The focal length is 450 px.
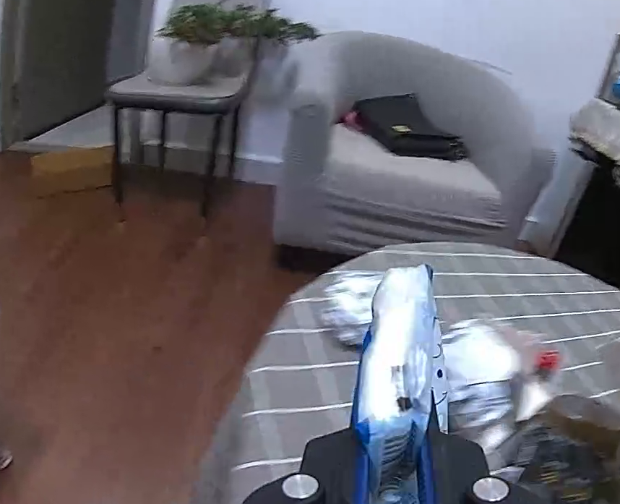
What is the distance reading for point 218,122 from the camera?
4.116ft

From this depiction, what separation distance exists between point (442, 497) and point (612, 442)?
223mm

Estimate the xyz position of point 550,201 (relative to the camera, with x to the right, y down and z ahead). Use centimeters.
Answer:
(95.0, -22.0, 158.5)

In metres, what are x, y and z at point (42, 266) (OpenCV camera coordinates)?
(-0.794, 0.024, 1.132)

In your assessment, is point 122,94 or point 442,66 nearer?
point 122,94

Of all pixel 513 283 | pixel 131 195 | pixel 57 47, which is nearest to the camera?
pixel 513 283

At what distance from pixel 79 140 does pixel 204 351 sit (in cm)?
160.8

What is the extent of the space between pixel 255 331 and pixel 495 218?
694 mm

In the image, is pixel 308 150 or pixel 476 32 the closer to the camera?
pixel 308 150

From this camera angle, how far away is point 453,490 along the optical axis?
7.2 cm

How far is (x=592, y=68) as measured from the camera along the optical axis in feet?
4.57

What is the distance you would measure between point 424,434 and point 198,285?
1.13 metres

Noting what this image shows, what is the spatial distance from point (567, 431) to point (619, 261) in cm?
164.4

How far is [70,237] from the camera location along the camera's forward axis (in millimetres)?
1279

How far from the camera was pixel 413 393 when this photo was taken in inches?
3.63

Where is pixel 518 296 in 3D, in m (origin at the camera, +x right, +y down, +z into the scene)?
(0.191, 0.039, 0.375)

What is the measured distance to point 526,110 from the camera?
46.06 inches

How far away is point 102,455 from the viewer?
2.288 ft

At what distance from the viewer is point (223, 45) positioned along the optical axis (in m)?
1.37

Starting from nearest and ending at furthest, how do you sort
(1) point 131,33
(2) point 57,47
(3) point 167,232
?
1. (3) point 167,232
2. (2) point 57,47
3. (1) point 131,33

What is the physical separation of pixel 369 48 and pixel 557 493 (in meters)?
1.44

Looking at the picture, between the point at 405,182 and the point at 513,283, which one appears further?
the point at 405,182

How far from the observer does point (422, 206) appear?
1.11m
